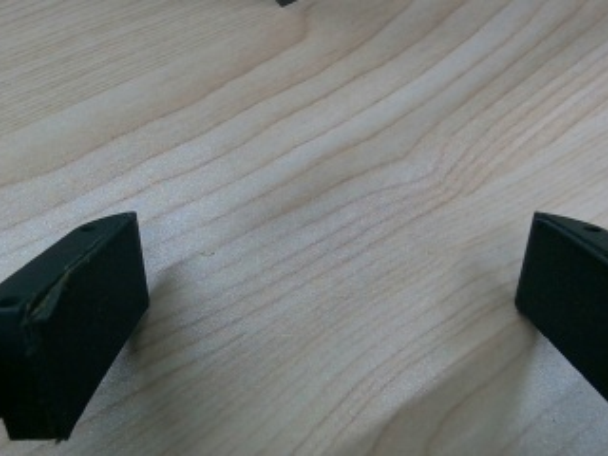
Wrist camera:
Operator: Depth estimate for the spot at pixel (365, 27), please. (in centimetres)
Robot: It's roughly 15.6 centimetres from the lens.
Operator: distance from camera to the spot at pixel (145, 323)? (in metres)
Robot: Close to 0.106 metres.
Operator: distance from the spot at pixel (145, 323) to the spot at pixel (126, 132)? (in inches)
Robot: approx 2.6 inches
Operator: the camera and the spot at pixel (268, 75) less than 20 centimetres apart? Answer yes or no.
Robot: Yes
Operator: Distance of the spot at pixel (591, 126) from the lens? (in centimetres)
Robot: Roughly 14.0 centimetres.
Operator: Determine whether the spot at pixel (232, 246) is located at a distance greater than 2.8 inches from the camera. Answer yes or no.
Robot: Yes
